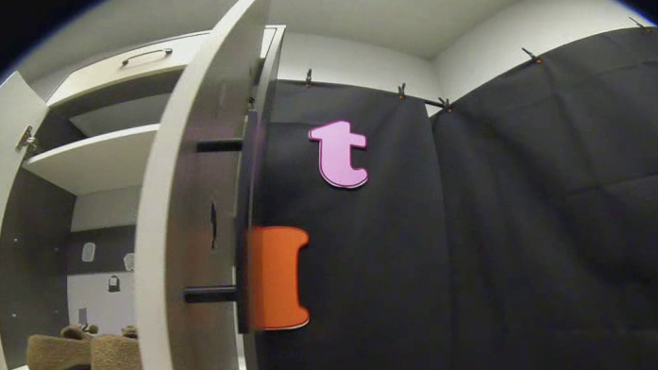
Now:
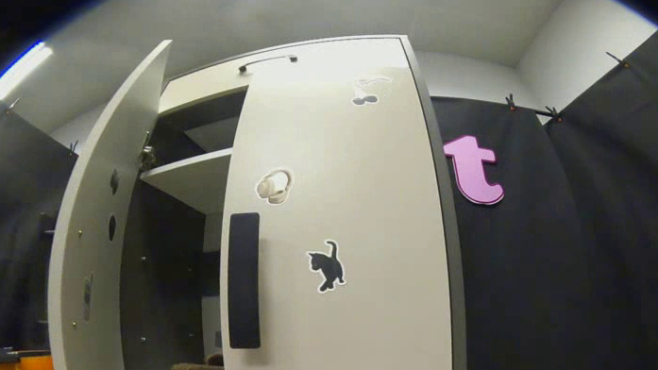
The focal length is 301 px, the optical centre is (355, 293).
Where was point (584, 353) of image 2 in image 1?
[442, 336]
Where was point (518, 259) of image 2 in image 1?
[371, 242]
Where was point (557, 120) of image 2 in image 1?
[447, 111]
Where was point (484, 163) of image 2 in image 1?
[353, 148]
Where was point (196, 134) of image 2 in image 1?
[80, 120]
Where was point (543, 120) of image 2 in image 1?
[432, 110]
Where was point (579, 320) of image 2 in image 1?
[435, 304]
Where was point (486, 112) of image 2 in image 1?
[370, 100]
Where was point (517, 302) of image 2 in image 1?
[366, 284]
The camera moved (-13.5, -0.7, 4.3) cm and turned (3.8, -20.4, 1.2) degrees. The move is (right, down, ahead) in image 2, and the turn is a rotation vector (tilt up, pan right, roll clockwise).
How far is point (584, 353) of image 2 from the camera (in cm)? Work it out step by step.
In image 1: (442, 336)
Lens distortion: too large to triangulate
Depth ~ 77.1 cm
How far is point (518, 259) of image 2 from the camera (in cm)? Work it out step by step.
In image 1: (371, 242)
Lens distortion: too large to triangulate
Depth ~ 85.3 cm
